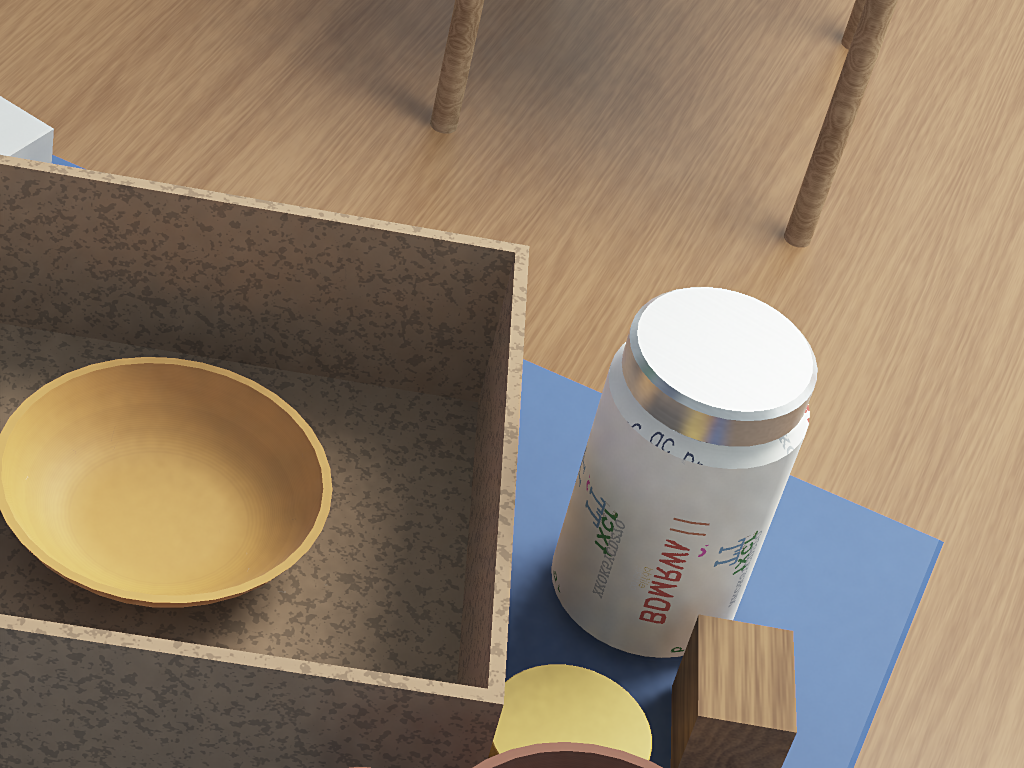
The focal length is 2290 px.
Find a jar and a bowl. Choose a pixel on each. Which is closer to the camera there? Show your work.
Jar: pixel (683, 468), depth ≈ 69.3 cm
Bowl: pixel (162, 481), depth ≈ 76.6 cm
Compare the depths: 69.3 < 76.6
Answer: jar
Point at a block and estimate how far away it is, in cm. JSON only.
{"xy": [734, 697], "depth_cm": 70.6}
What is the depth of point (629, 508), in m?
0.714
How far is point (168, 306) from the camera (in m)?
0.803
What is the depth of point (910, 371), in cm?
221.3
